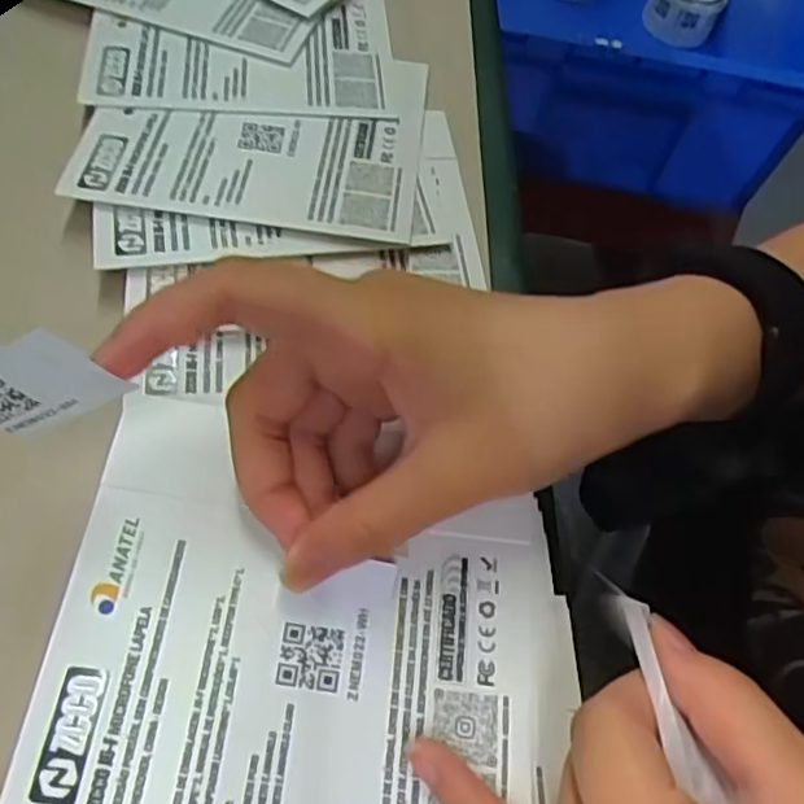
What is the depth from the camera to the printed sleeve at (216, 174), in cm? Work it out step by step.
Edges: (75, 146), (416, 183)
Real span parallel to the image plane ≈ 12.3 cm
Span in pixels = sqrt((416 - 75)^2 + (183 - 146)^2) = 343 px
Focal length ≈ 790 px
Depth = focal length * real span / span in pixels = 790 * 12.3 / 343 = 28.3 cm
